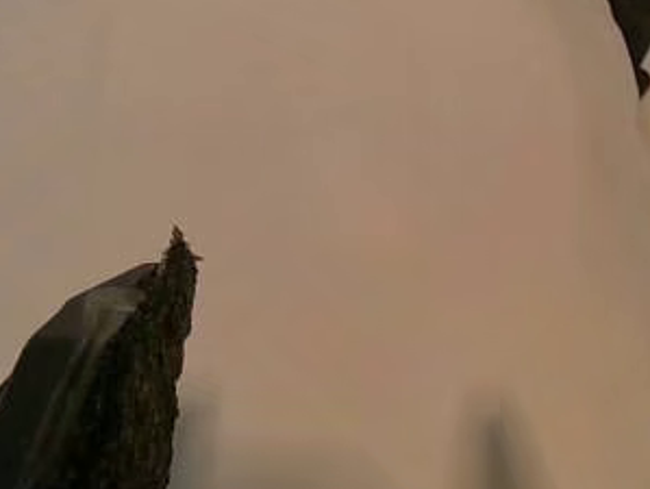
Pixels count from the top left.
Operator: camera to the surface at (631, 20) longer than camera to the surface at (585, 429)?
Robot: yes
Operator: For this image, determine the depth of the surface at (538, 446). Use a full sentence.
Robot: The camera sees the surface at (538, 446) at a depth of 23.3 cm.
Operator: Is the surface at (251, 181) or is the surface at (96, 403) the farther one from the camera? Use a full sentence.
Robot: Comparing the surface at (96, 403) and the surface at (251, 181), the more distant object is the surface at (251, 181).
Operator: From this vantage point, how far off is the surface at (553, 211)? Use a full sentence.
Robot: From where the picture was taken, the surface at (553, 211) is about 26.6 cm away.
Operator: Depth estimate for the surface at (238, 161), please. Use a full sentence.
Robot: The camera sees the surface at (238, 161) at a depth of 25.7 cm.
